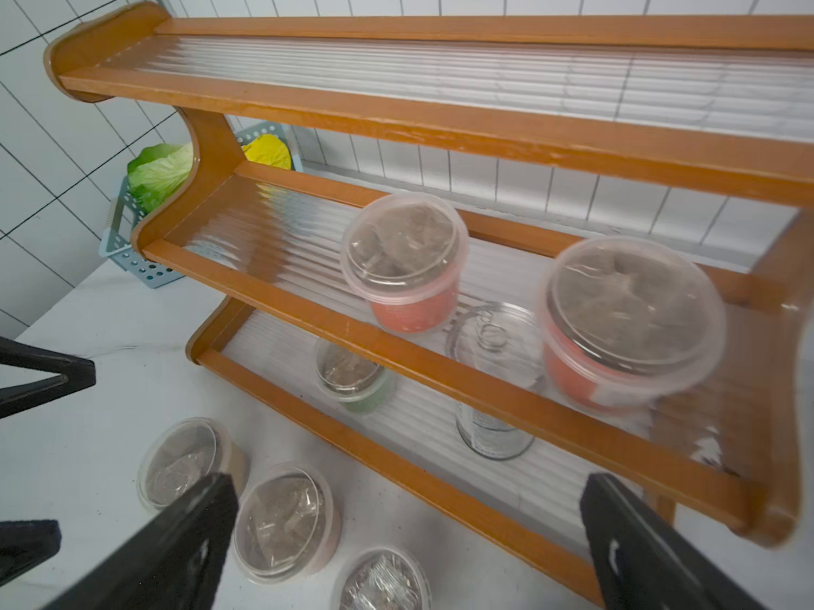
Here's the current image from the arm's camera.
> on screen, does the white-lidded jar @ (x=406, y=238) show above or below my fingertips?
above
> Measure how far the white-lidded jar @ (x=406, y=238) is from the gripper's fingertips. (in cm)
15.0
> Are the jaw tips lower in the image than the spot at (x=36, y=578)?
no
